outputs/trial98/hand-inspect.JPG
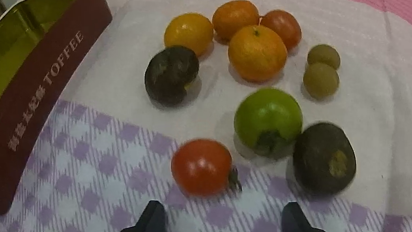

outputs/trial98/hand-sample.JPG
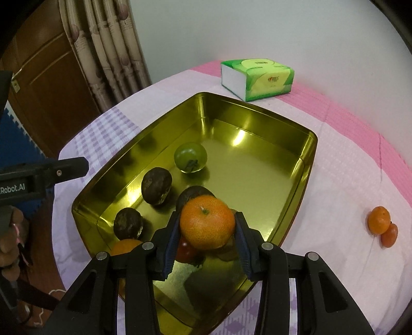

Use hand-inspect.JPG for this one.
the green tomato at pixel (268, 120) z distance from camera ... 12.0 centimeters
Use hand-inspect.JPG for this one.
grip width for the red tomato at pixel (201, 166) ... 3.0 centimeters
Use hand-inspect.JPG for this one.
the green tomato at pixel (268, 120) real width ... 3.5 centimeters
